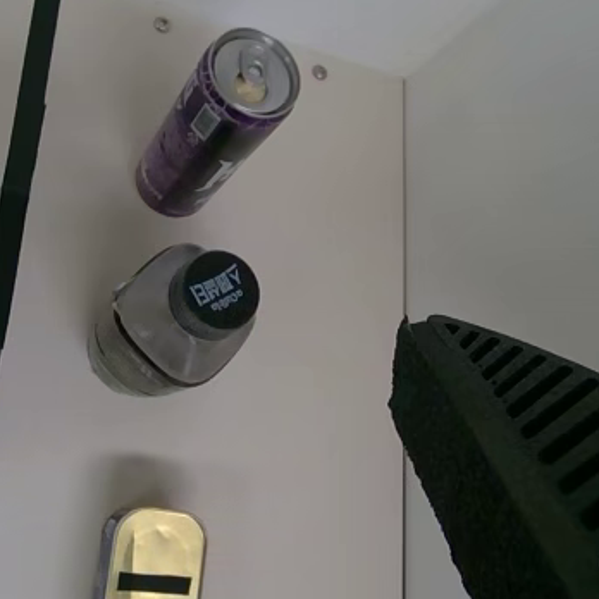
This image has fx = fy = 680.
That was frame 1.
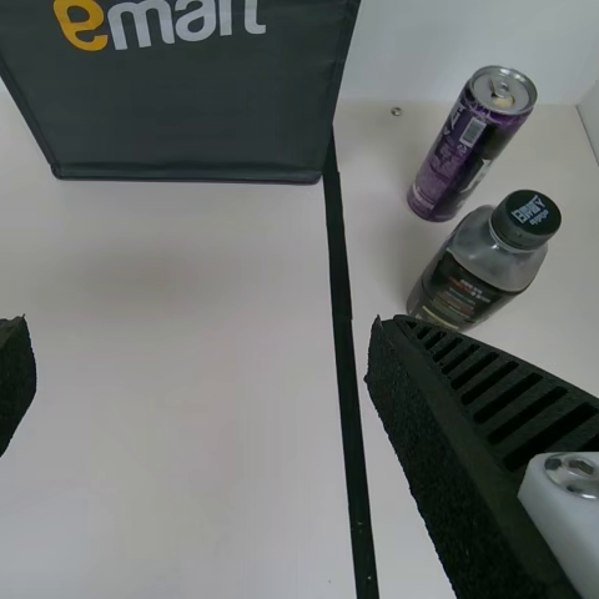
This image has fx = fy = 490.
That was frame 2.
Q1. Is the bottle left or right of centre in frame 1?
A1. left

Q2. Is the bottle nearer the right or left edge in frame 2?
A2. right

